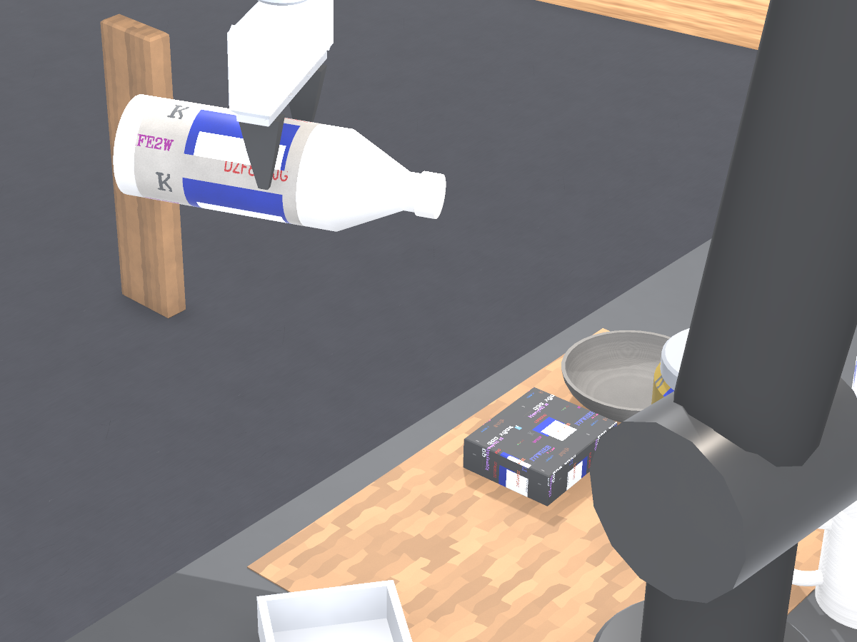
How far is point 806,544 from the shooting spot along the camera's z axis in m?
1.294

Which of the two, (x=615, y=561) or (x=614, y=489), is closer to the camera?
(x=614, y=489)

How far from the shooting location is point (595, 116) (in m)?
3.700

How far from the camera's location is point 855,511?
1244 mm

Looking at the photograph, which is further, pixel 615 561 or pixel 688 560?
pixel 615 561

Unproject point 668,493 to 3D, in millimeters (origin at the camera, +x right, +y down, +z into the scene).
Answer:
(130, 93, 1018)

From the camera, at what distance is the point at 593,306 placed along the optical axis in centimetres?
307.9

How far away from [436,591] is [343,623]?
70mm

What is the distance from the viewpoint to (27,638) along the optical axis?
2.364 m

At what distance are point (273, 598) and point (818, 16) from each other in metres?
0.535

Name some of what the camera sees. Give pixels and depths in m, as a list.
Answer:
- bottle (303,178): 1.229 m
- mug (836,568): 1.209 m

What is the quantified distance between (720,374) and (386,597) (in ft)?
1.064

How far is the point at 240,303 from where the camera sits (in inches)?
120.84

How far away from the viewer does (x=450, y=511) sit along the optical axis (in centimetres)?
132.0

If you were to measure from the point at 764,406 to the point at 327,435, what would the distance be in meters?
1.806

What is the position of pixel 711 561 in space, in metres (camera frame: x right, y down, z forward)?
(0.152, 0.129, 1.012)

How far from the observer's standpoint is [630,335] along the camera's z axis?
1472mm

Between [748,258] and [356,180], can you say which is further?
[356,180]
